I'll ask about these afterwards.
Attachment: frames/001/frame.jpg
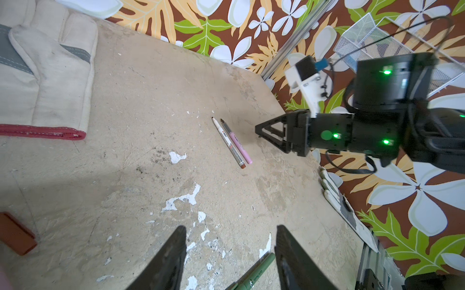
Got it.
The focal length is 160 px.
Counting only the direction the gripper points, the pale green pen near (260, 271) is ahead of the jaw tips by 0.074 metres.
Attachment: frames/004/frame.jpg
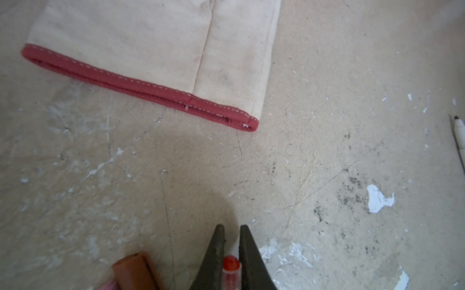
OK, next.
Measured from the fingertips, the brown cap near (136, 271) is 0.049 metres away.
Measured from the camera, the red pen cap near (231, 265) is 0.081 metres away.
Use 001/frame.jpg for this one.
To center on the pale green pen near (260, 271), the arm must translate right.
